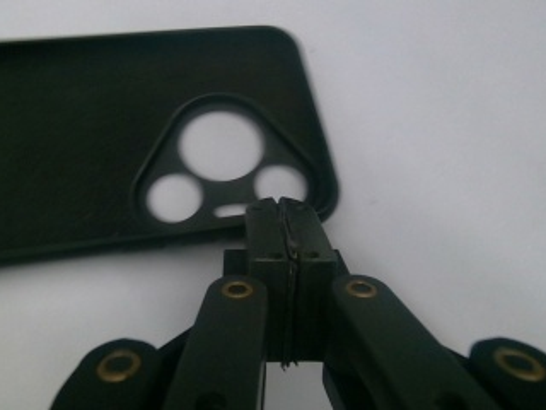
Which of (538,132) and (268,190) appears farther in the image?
(538,132)

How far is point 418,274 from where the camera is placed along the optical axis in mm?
128

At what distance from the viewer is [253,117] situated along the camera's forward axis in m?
0.138

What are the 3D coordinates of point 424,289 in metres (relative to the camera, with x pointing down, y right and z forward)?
(0.028, 0.050, 0.127)

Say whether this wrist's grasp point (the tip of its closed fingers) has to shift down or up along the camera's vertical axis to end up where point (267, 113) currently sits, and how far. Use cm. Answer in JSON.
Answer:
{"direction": "up", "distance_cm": 4.0}

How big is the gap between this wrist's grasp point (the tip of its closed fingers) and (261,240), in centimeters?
3.2

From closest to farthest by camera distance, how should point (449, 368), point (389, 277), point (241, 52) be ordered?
point (449, 368), point (389, 277), point (241, 52)

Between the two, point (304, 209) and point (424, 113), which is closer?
point (304, 209)

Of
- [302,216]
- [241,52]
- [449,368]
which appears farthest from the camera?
[241,52]

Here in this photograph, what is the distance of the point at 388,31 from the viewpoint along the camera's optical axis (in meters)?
0.167

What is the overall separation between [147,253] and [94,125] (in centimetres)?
4.9

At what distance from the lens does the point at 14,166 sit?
0.113m

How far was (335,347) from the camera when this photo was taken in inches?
2.78

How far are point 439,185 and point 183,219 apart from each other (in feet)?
0.310

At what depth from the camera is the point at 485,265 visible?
0.134m

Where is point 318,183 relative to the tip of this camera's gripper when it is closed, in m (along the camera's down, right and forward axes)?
(-0.014, 0.016, 0.021)

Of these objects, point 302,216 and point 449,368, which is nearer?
point 449,368

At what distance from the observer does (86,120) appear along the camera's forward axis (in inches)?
4.87

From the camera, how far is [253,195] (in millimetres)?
127

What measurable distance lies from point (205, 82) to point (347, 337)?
108 mm

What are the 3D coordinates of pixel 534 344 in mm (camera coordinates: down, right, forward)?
(45, 85, 127)

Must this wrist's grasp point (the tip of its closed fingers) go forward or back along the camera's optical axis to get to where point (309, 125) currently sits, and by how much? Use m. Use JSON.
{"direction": "forward", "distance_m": 0.028}

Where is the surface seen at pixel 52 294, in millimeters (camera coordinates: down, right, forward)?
(26, -65, 104)

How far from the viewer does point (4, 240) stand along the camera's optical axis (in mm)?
105

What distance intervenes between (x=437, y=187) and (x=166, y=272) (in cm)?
10.2

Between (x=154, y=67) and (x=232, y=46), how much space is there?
3.2 cm
